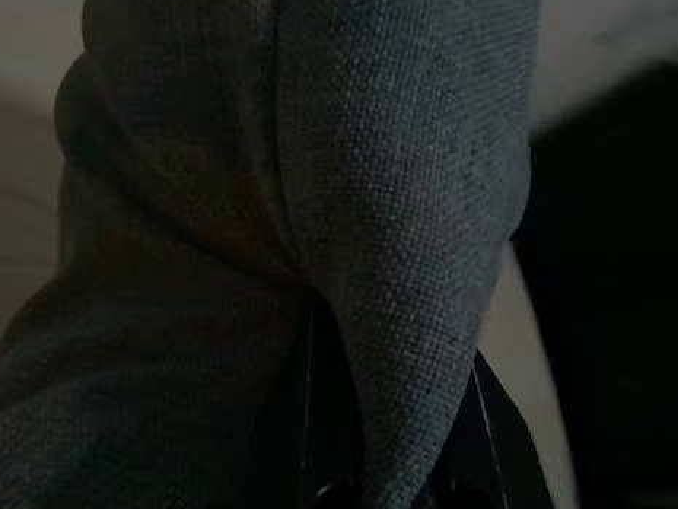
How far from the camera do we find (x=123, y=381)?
0.097 m

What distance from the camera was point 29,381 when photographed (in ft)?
0.340

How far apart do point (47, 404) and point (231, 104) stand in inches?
2.16

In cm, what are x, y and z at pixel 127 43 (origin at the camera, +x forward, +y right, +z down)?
(9.8, -3.5, -3.5)

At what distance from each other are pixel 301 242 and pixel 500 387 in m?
0.032

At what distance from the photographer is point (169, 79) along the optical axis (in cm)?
9.5

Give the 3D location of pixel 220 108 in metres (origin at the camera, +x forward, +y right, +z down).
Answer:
(0.092, -0.018, -0.023)

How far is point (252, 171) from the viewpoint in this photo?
3.56 inches

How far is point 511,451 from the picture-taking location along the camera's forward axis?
6.7 cm

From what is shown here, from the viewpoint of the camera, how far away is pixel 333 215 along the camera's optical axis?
7.3 centimetres

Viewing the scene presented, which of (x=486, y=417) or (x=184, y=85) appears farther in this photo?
(x=184, y=85)

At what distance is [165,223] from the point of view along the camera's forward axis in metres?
0.112

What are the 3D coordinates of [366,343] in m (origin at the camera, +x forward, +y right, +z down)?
(0.069, 0.003, 0.010)

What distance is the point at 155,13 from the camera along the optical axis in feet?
0.299

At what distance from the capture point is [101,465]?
0.085m

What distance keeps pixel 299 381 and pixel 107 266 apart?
0.062 m

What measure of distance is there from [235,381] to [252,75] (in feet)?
0.156

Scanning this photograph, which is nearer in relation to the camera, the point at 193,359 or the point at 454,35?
the point at 454,35

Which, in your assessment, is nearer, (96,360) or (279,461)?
(279,461)
